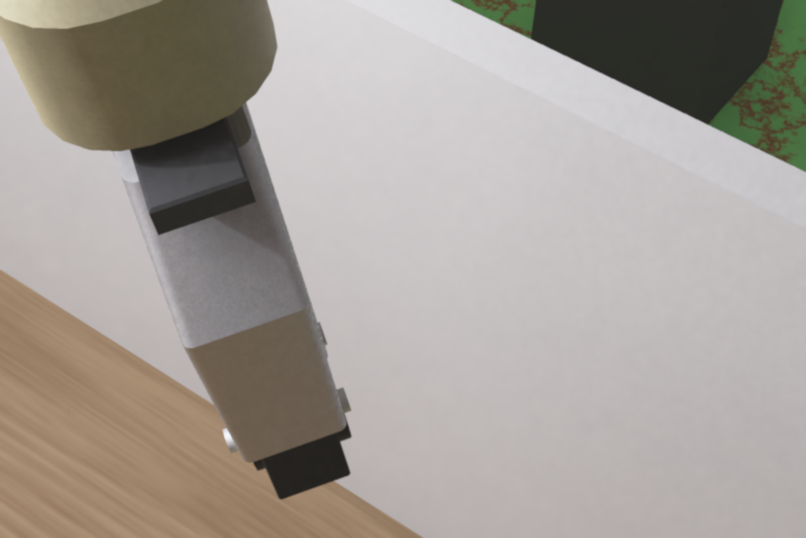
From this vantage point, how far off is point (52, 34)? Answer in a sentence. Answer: That's 20.0 cm.
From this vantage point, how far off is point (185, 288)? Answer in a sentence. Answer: That's 23.3 cm.
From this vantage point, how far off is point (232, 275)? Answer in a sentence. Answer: That's 23.3 cm.
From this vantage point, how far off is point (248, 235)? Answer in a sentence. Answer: That's 23.3 cm.
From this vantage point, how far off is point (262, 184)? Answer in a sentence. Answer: That's 23.2 cm.
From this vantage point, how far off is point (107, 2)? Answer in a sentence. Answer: That's 19.9 cm.
